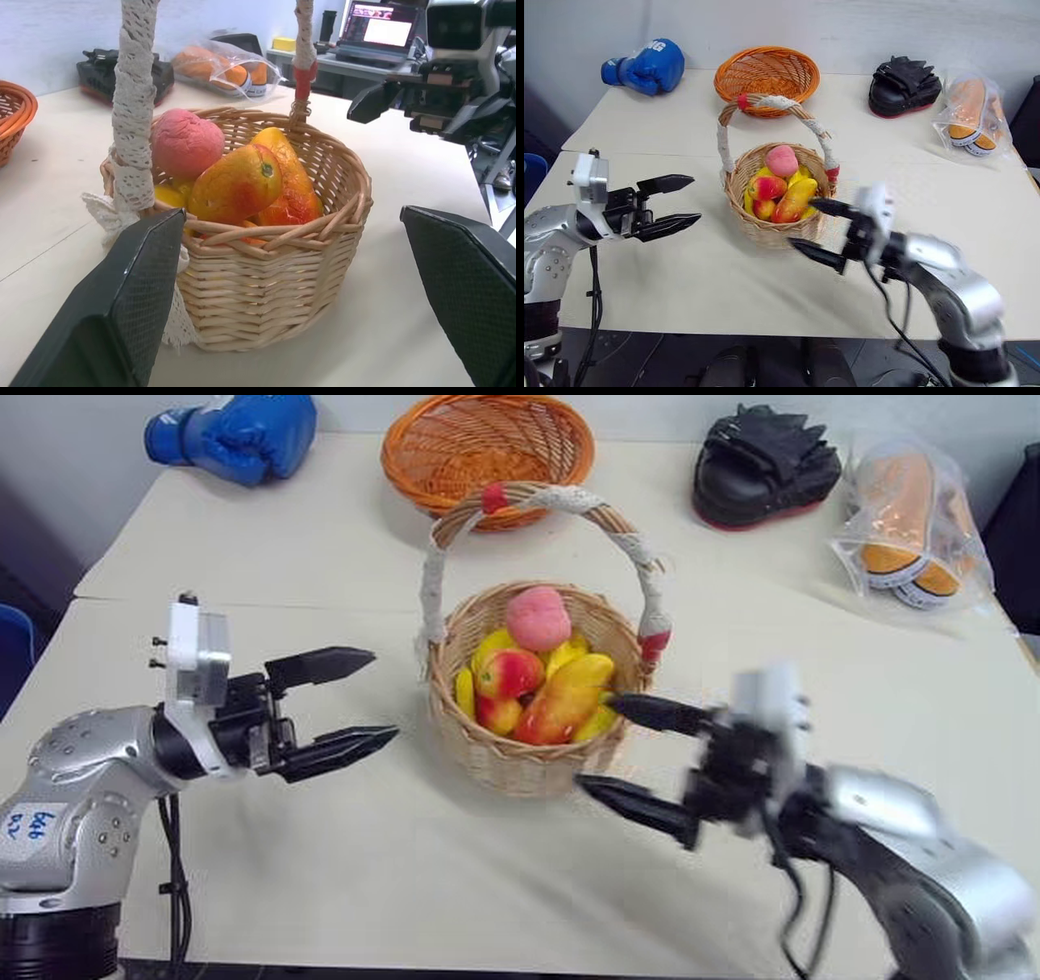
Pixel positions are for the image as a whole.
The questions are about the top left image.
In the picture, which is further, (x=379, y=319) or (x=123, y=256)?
(x=379, y=319)

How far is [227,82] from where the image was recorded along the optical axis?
0.628 metres

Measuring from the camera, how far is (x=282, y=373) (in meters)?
0.202

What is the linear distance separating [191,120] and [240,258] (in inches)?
5.17

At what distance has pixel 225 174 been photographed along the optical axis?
20.4 cm

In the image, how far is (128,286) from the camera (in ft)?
0.203

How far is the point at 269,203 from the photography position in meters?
0.210

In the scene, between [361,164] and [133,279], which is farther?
[361,164]

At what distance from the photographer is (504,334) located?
60 millimetres

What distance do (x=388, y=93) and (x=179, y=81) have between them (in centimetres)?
58.2

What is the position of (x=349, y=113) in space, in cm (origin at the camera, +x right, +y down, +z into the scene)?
(7.3, -6.5, 25.2)

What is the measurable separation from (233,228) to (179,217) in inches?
2.32

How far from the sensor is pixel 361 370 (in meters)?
0.210

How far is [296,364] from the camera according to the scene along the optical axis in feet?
0.682

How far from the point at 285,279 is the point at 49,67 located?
689mm

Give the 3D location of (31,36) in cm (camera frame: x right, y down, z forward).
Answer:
(-41.6, -29.3, 58.1)

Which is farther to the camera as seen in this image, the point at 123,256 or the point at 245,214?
the point at 245,214
